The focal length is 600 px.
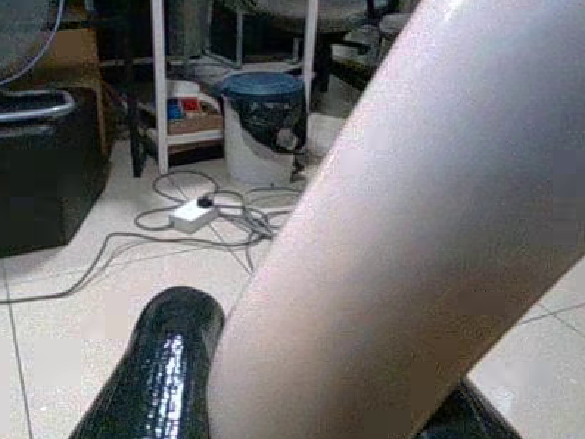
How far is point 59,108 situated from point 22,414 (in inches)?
25.42

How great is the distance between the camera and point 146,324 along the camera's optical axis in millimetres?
73

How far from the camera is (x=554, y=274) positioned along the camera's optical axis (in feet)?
0.21

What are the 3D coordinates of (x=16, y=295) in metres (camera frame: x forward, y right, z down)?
(1.097, -0.537, 0.147)

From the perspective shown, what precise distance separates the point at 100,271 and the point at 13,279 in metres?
0.17

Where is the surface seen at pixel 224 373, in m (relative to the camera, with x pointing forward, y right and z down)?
(0.062, -0.007, 0.016)

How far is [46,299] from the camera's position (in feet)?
3.58

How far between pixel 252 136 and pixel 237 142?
0.169ft

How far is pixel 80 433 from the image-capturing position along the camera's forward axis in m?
0.06

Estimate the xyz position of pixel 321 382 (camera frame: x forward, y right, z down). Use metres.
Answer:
(0.056, 0.003, 0.016)

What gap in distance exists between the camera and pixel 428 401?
0.193 ft

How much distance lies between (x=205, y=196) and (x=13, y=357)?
625 mm

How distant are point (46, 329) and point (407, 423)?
1079 mm

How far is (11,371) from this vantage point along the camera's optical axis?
0.92 metres

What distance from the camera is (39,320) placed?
1.04m

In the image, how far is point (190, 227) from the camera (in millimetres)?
1343

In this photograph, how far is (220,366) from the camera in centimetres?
6.3

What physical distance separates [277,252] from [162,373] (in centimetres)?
1.8
